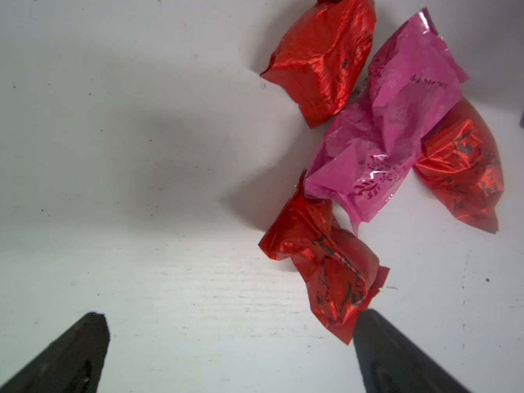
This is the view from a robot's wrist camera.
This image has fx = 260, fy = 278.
Operator: If the robot picked up the red packet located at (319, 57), which way would it have to carry it in the image to reach the pink tea bag located at (363, 160), down or up?
Robot: Down.
Operator: which direction does the red bag located at (457, 166) need to be dragged to reach the pink tea bag located at (363, 160), right or left?
Robot: Left.
Operator: Is the red packet positioned on the right or on the left of the red bag located at (457, 166), as seen in the image?
Robot: Left.
Operator: Image-space vertical direction of the red packet relative to the red bag located at (457, 166): up or down?
Robot: Up.
